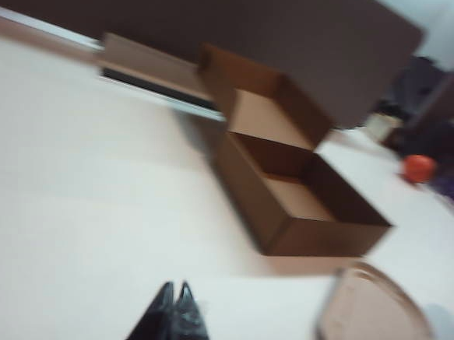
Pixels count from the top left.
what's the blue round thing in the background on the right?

It's not blue, the round thing there is red-orange.

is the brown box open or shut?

open

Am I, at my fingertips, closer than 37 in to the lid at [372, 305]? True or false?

true

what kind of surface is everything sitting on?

a plain white tabletop

